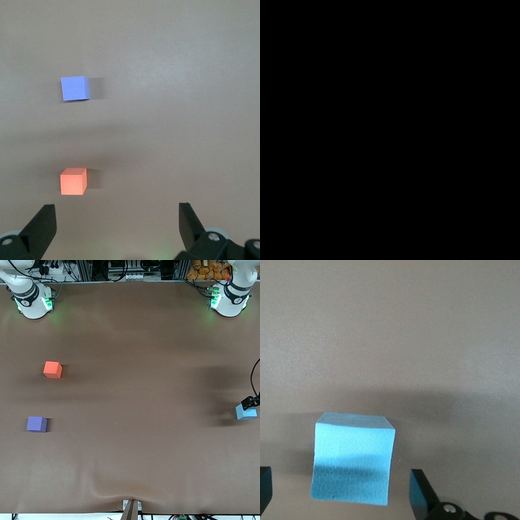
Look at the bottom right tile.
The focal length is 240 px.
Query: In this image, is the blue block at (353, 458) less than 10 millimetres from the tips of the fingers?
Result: no
